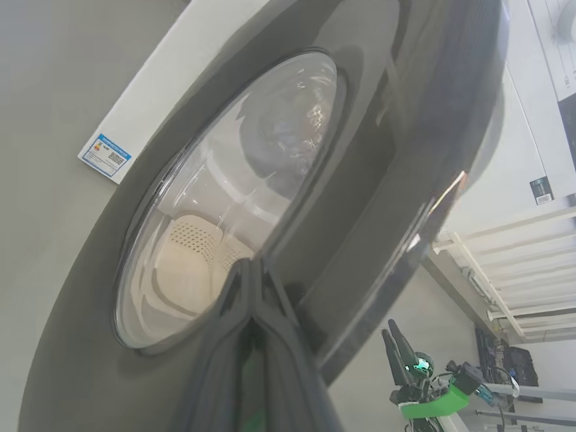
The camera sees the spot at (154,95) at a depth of 19.2 in.
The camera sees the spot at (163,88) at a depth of 18.7 in.
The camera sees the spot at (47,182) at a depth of 23.1 in.
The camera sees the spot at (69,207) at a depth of 23.8 in.
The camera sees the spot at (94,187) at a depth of 25.8 in.
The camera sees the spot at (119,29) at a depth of 32.7 in.
